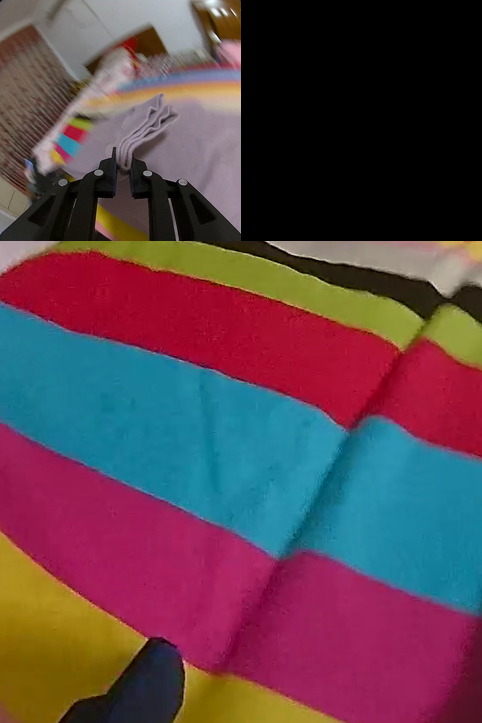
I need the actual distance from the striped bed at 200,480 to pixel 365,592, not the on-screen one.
73 mm
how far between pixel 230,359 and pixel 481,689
170 mm
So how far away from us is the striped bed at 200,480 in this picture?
185 mm
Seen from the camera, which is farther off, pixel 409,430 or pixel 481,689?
pixel 409,430
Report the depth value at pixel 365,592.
138 mm
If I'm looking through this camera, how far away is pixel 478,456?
172 mm
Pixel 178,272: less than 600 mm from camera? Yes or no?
yes
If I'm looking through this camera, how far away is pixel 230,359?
231 mm
